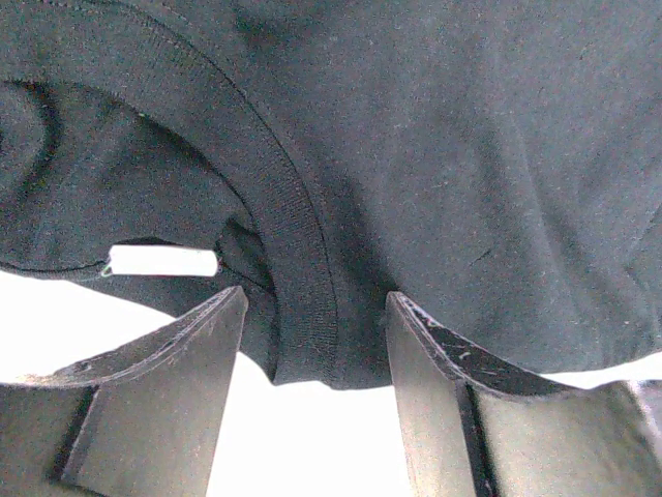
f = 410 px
Q: Between the spot at pixel <279, 239> and the spot at pixel <579, 337>, which is at greater depth?
A: the spot at pixel <579, 337>
Q: Which one is farther, camera-wise: the spot at pixel <55, 75> or the spot at pixel <445, 361>?
A: the spot at pixel <55, 75>
Q: How far back from the lens is the spot at pixel <206, 244>? (in inches)
A: 5.6 in
Q: Now find how far the spot at pixel <445, 361> is from the spot at pixel <279, 239>. (in inches)
A: 3.1 in
Q: What depth does the camera see the spot at pixel <40, 58> at? (in inches)
A: 4.5 in
